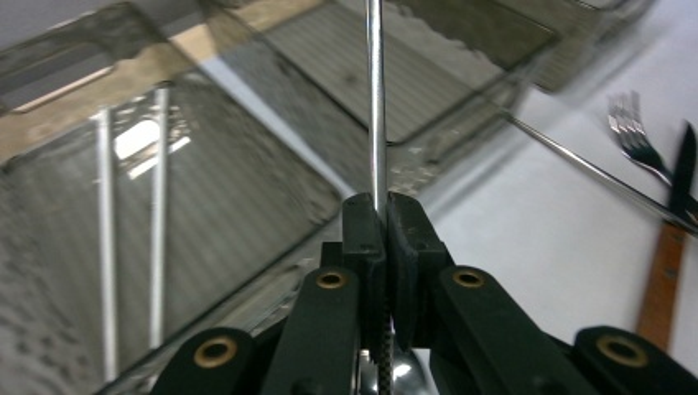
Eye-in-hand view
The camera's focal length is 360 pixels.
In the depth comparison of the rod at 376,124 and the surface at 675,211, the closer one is the rod at 376,124.
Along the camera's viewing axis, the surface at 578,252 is 23.0 cm out.
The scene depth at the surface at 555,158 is 27.1 cm.
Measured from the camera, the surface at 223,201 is 25.8 cm away.
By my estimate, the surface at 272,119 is 30.4 cm from the camera.
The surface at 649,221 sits 24.0 cm from the camera.
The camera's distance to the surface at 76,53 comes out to 27.6 cm.
